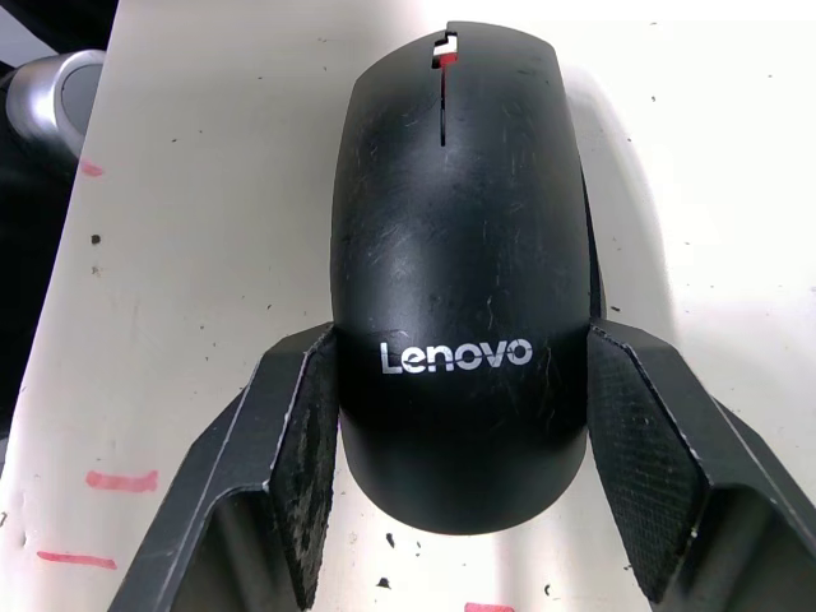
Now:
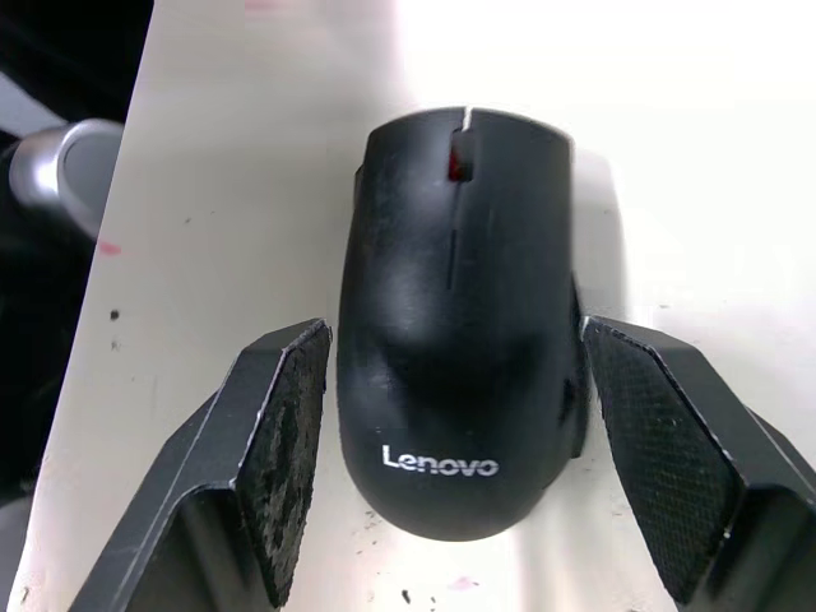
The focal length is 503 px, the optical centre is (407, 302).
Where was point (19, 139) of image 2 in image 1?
[15, 69]
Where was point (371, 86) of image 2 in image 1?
[372, 0]
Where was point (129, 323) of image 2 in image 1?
[110, 248]
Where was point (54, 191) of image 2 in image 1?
[52, 123]
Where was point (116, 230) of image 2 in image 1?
[99, 154]
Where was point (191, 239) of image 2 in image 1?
[176, 162]
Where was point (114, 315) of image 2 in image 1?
[95, 239]
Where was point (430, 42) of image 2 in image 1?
out of view
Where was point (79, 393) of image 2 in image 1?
[59, 319]
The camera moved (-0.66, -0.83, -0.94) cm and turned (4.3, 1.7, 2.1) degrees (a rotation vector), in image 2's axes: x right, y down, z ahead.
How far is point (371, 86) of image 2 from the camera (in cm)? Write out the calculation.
In image 1: (372, 0)
Lens distortion: small
With the camera's turn undone = (372, 0) rotated by (-4.3, -1.7, -2.1) degrees = (349, 50)
Shift in y = 50 - 86 = -36 px
Pixels from centre = 50 - 302 = -252 px
Depth = (focal length · move down - pixels from centre · move ahead) / shift = (503 · (-0.83) - (-252) · (-0.94)) / (-36) = (-417.49 - 236.88) / (-36) = -654.37 / (-36) = 18.2 cm
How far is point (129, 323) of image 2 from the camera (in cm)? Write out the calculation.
In image 1: (110, 248)
Lens distortion: small
With the camera's turn undone = (110, 248) rotated by (-4.3, -1.7, -2.1) degrees = (90, 297)
Shift in x = 90 - 129 = -39 px
Pixels from centre = 90 - 407 = -317 px
Depth = (focal length · move right - pixels from centre · move ahead) / shift = (503 · (-0.66) - (-317) · (-0.94)) / (-39) = (-331.98 - 297.98) / (-39) = -629.96 / (-39) = 16.2 cm
